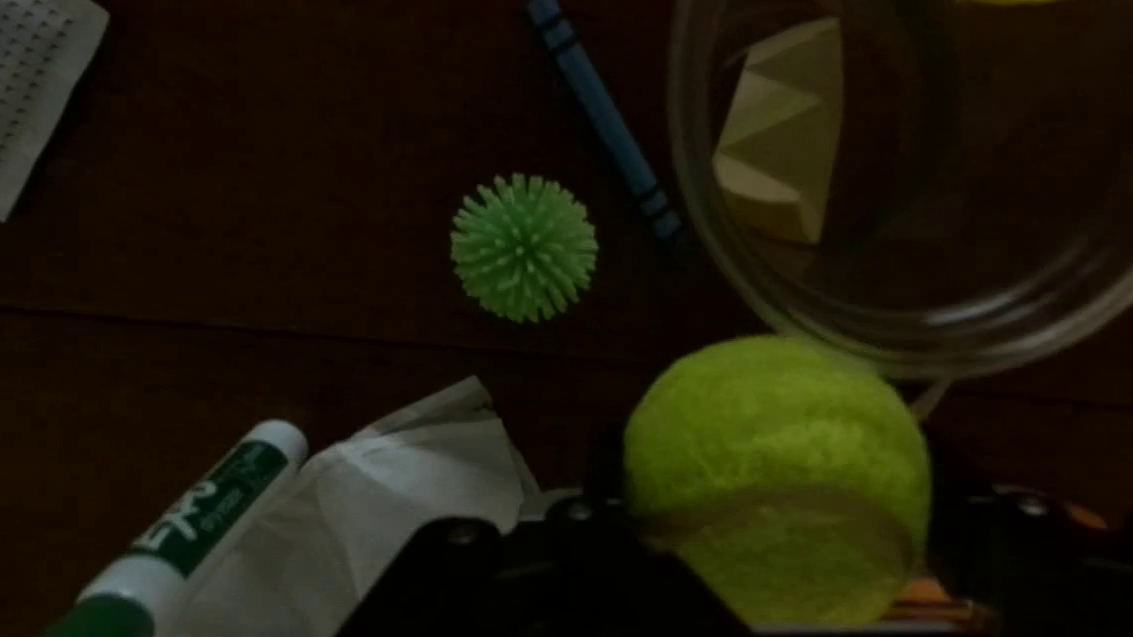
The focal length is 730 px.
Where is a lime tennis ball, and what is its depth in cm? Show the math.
Position in the image: (777, 463)
Edges: (628, 480), (929, 480)
Size in pixels = 929 - 628 = 301 px
Real size ≈ 5.8 cm
Distance from the camera = focal length × real size / size in pixels = 730 × 5.8 / 301 = 14.1 cm
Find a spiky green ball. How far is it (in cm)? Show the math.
Position in the image: (523, 241)
Edges: (451, 248), (597, 248)
Size in pixels = 597 - 451 = 146 px
Real size ≈ 3.9 cm
Distance from the camera = focal length × real size / size in pixels = 730 × 3.9 / 146 = 19.5 cm
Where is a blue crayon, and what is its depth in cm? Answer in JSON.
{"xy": [617, 143], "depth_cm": 20.7}
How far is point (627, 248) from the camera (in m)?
0.224
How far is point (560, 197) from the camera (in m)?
0.198
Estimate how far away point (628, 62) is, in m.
0.208
